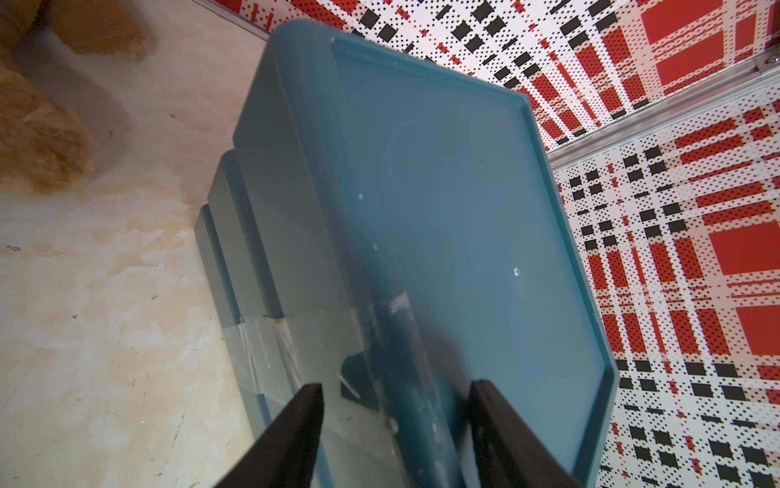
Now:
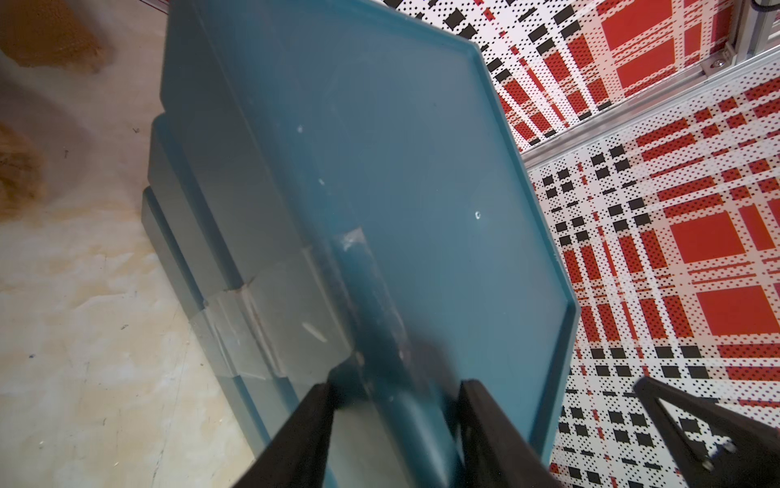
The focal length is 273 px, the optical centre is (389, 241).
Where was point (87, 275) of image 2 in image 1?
[124, 247]
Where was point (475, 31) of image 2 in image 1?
[504, 23]
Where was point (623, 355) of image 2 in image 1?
[648, 368]
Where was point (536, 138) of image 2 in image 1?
[565, 137]
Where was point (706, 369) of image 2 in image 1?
[743, 390]
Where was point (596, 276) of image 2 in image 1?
[622, 283]
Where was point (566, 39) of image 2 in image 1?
[601, 32]
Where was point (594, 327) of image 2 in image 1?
[618, 336]
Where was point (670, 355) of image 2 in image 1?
[702, 372]
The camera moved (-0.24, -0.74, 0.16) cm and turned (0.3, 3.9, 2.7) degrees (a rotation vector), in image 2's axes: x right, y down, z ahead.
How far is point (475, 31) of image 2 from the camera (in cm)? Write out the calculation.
Same point in image 1: (504, 23)
Lens distortion: small, but non-square pixels can throw off triangulation
Depth by eye ≈ 38.9 cm
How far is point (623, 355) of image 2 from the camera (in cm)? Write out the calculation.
Same point in image 1: (648, 368)
Lens distortion: small
With the camera's turn undone = (648, 368) rotated by (-0.3, -3.9, -2.7) degrees = (621, 351)
Shift in y = 351 - 355 = -4 px, too small to triangulate
Depth by eye ≈ 53.4 cm
